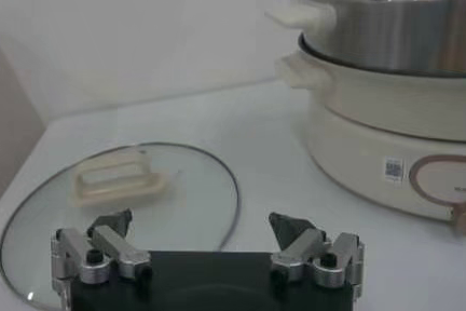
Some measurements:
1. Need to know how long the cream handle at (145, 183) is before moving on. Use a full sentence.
The longest measurement of the cream handle at (145, 183) is around 0.089 m.
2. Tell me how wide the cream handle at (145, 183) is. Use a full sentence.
The real-world width of the cream handle at (145, 183) is close to 0.051 m.
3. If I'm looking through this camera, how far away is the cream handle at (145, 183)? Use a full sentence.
The cream handle at (145, 183) appears at a camera distance of 0.402 m.
